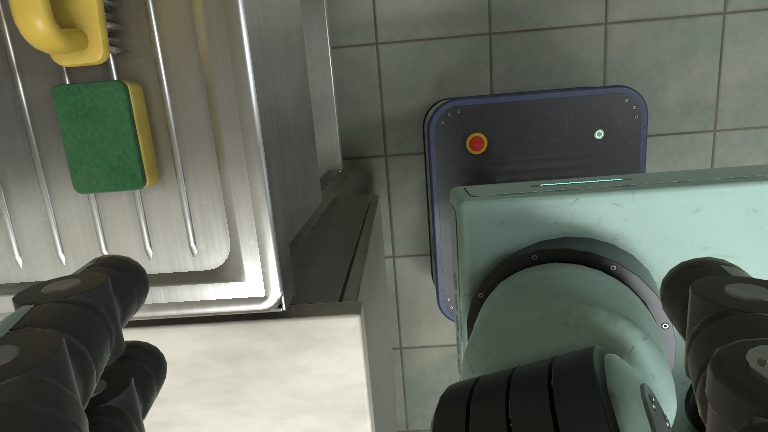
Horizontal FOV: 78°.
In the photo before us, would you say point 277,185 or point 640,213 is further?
point 277,185

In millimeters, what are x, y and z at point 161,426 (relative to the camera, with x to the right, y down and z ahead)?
(-267, 252, 565)

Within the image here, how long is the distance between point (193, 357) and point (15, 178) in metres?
0.26

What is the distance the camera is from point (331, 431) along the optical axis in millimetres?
559

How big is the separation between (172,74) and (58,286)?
13.99 inches

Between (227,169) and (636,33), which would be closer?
(227,169)

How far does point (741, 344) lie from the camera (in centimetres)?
9.0

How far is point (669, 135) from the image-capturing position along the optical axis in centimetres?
129.1

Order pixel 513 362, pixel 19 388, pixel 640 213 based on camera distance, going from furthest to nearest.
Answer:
1. pixel 640 213
2. pixel 513 362
3. pixel 19 388

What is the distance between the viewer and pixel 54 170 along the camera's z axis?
0.45 meters

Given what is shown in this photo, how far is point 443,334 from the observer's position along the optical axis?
1451 millimetres

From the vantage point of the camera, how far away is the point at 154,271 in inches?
18.58

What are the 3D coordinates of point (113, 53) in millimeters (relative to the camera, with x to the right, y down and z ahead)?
(-238, -143, 415)

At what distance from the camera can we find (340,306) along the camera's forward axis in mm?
546

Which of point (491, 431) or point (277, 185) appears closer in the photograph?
point (491, 431)

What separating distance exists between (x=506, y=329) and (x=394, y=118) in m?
1.02

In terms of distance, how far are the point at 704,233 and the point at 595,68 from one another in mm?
973

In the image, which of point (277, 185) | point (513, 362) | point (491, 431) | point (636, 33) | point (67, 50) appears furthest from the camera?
point (636, 33)

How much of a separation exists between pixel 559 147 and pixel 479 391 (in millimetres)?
884

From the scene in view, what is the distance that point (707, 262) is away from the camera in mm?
138

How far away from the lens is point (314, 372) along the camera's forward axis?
1.776 ft

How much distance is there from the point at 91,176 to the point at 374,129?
0.95 m

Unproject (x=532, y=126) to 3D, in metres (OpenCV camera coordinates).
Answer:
(0.329, -0.198, 1.044)
